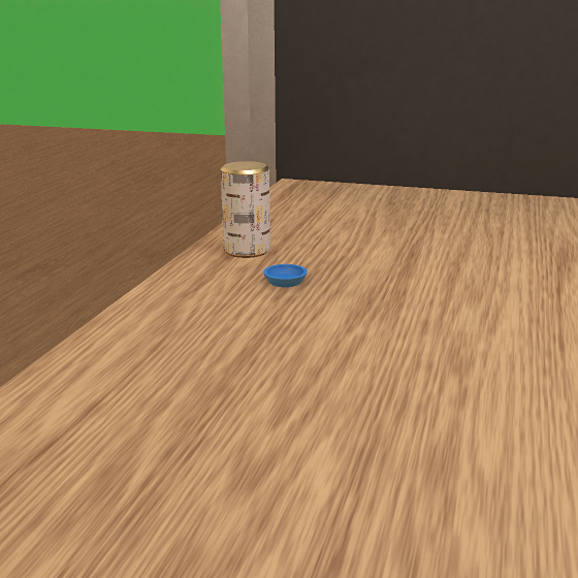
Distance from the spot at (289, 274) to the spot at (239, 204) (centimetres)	12.0 centimeters
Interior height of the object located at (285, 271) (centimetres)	1.0 centimeters
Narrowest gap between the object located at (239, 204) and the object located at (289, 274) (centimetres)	7.0 centimeters
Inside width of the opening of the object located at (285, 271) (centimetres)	4.6 centimeters
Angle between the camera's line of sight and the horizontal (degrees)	22°
